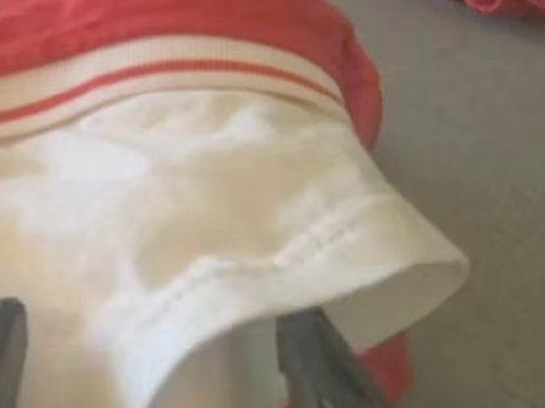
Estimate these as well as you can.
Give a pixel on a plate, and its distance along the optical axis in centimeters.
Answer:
This image doesn't seem to have a plate in it.
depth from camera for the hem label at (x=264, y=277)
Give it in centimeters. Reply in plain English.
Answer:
I can't see the hem label here.
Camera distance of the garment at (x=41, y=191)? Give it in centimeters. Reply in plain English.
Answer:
That's 12.3 cm.
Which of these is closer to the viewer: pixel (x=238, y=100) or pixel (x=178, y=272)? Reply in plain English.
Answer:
Pixel (x=178, y=272), it seems.
